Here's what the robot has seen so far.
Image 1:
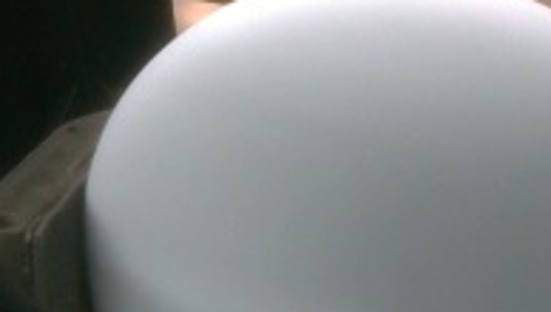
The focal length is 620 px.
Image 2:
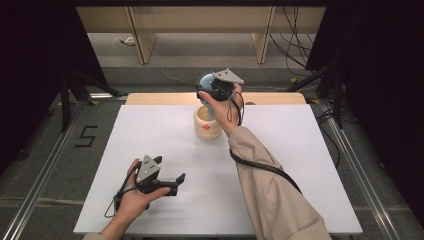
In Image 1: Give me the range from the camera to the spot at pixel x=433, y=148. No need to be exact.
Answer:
approximately 6 cm
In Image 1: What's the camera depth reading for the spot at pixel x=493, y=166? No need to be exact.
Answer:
approximately 6 cm
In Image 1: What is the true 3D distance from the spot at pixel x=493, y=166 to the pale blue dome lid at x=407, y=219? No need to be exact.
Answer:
approximately 1 cm
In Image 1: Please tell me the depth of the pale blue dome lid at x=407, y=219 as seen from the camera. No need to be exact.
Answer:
approximately 6 cm
